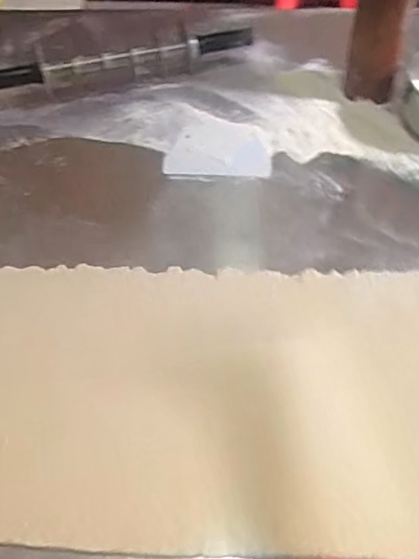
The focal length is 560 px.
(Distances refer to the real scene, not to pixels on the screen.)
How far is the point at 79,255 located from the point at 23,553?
34.7 centimetres

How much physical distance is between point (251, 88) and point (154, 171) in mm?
300

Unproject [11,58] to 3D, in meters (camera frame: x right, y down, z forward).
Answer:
(-0.364, -0.408, 1.045)

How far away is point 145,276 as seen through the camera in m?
0.69

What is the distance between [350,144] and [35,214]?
1.546 feet

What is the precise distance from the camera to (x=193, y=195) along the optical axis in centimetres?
78.5

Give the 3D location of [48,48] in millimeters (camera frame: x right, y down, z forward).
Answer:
(-313, -451, 1103)

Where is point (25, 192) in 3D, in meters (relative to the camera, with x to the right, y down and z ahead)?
(-0.258, -0.124, 0.800)

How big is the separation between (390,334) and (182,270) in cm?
25.5

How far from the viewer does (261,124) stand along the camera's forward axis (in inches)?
34.49

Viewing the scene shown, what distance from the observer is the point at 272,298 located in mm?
665

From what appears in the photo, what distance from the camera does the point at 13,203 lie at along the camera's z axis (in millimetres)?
783

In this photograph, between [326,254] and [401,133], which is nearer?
[326,254]

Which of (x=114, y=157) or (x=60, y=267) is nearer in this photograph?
(x=60, y=267)

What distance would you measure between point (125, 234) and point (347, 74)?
46.6cm

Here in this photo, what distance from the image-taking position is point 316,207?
0.76 m

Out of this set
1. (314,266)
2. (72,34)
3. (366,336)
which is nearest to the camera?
(366,336)

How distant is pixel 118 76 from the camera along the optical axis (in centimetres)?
95.2

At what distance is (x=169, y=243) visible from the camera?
2.362 ft

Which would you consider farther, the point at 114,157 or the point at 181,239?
the point at 114,157

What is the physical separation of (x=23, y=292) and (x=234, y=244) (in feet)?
0.87

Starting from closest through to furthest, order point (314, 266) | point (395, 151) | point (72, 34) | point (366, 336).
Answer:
point (366, 336) < point (314, 266) < point (395, 151) < point (72, 34)

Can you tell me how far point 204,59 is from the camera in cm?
96.5
